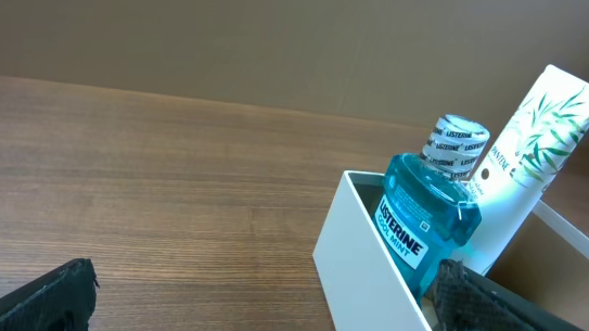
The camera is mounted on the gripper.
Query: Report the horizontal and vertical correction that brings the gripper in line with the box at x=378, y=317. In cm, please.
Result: 7.0 centimetres right; 11.5 centimetres down
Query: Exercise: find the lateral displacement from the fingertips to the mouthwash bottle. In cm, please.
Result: 10.7 centimetres right
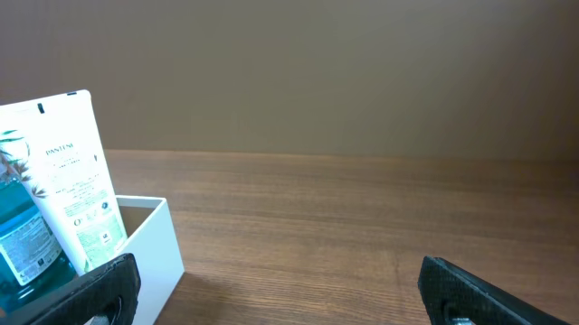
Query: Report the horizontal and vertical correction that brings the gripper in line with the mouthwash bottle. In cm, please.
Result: 24.7 centimetres left; 14.5 centimetres down
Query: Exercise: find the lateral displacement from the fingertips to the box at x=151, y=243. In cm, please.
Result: 12.7 centimetres left
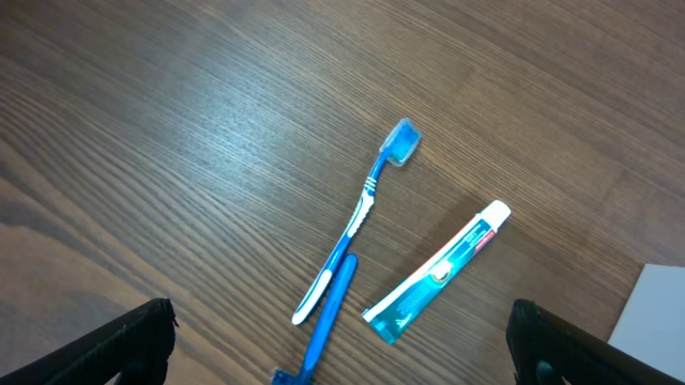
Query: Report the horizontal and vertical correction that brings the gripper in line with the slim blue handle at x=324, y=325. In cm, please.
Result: 1.3 centimetres left; 13.2 centimetres down
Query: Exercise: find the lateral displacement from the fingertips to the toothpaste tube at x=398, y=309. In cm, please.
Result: 4.4 centimetres right
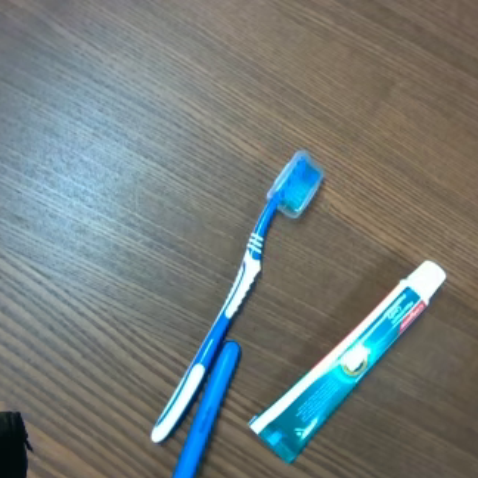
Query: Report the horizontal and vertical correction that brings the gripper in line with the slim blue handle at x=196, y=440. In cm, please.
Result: 3.3 centimetres left; 12.7 centimetres down
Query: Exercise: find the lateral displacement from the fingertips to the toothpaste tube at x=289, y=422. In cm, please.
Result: 1.8 centimetres right
